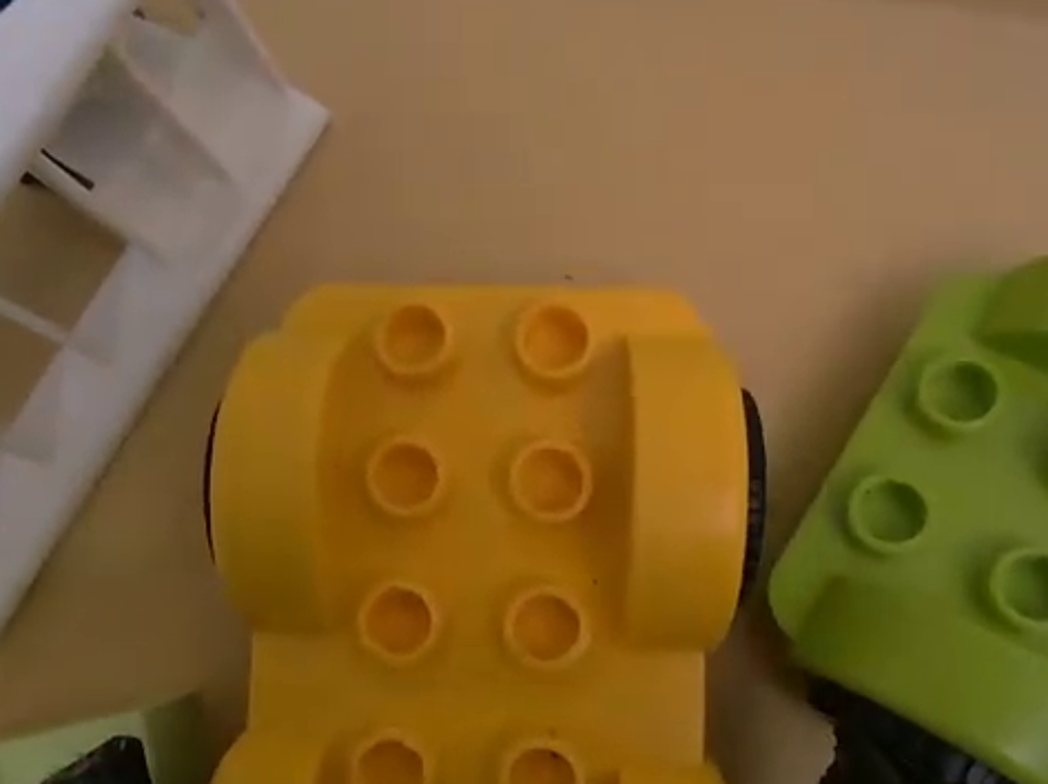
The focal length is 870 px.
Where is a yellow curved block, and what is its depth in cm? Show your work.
Location: (481, 490)
Endpoints: (254, 642), (712, 645)
Size in the image = √((712 - 254)² + (645 - 642)²) = 458 px
Actual size ≈ 5.0 cm
Distance from the camera = focal length × actual size / size in the image = 870 × 5.0 / 458 = 9.5 cm
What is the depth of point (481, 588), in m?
0.094
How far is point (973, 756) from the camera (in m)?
0.087
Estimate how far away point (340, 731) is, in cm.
9.3
